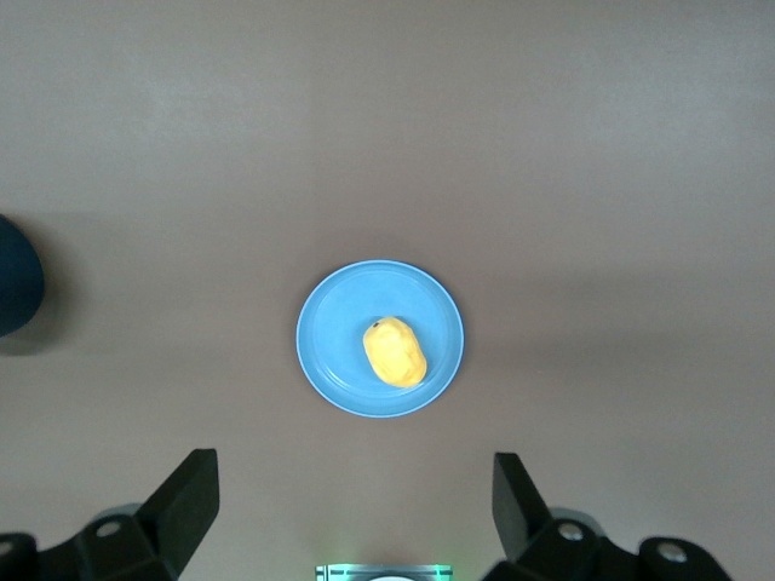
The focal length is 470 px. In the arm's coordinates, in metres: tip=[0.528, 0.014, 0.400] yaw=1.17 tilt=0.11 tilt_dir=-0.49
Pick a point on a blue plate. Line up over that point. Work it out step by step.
Blue plate: at (367, 291)
Going straight down, the gripper lands at: (381, 268)
Gap right in the picture ≈ -0.017 m
Gap up in the picture ≈ -0.028 m
Picture right, in the arm's axes = (cos(yaw), sin(yaw)) = (cos(1.17), sin(1.17)) = (0.390, 0.921)
Picture up, in the arm's axes = (-sin(yaw), cos(yaw)) = (-0.921, 0.390)
Move = gap right * picture right + gap up * picture up = -0.017 * (0.390, 0.921) + (-0.028) * (-0.921, 0.390) = (0.019, -0.027) m
New position = tip + move = (0.528, 0.014) + (0.019, -0.027) = (0.547, -0.013) m
Length of the move = sqrt(0.019^2 + (-0.027)^2) = 0.033 m
Lined up before the move (within 0.02 m)? 0.033 >= 0.02, so no
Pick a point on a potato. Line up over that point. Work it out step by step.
Potato: at (391, 345)
Going straight down, the gripper lands at: (381, 268)
Gap right in the picture ≈ 0.011 m
Gap up in the picture ≈ -0.083 m
Picture right, in the arm's axes = (cos(yaw), sin(yaw)) = (cos(1.17), sin(1.17)) = (0.390, 0.921)
Picture up, in the arm's axes = (-sin(yaw), cos(yaw)) = (-0.921, 0.390)
Move = gap right * picture right + gap up * picture up = 0.011 * (0.390, 0.921) + (-0.083) * (-0.921, 0.390) = (0.081, -0.022) m
New position = tip + move = (0.528, 0.014) + (0.081, -0.022) = (0.609, -0.008) m
Length of the move = sqrt(0.081^2 + (-0.022)^2) = 0.084 m
Lined up before the move (within 0.02 m)? 0.084 >= 0.02, so no
